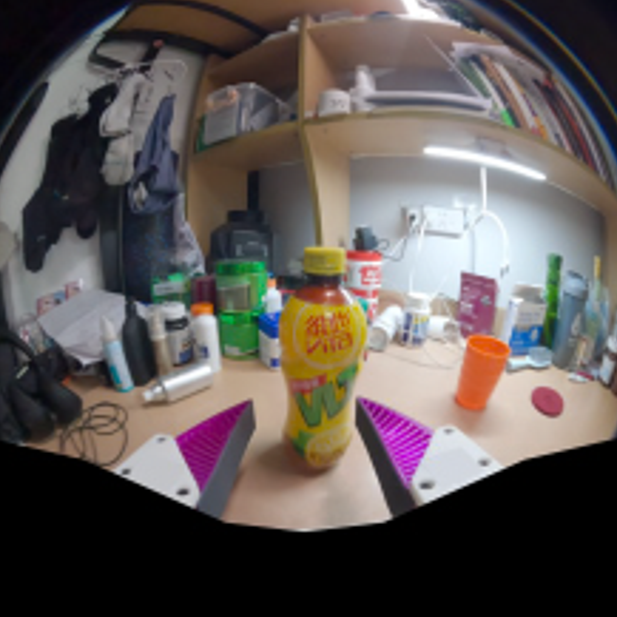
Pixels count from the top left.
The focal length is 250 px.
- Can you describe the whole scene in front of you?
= I'm facing a cluttered desk with wooden shelves above it and a bright strip light under one shelf. A drink bottle stands between my gripper's jaws, with an assortment of bottles, containers and a cup around it. Clothes hang on the left, and books are lined up on the upper right shelf.
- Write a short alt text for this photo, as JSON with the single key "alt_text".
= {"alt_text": "Wide-angle view of a gripper with purple-lined jaws around a yellow drink bottle on a cluttered desk."}
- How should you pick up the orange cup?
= Gently by its sides, keeping it upright.
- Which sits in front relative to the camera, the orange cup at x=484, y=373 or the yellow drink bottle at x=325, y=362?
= yellow drink bottle
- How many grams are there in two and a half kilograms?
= There are 2,500 grams in two and a half kilograms.
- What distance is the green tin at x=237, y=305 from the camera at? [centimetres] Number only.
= 41.3
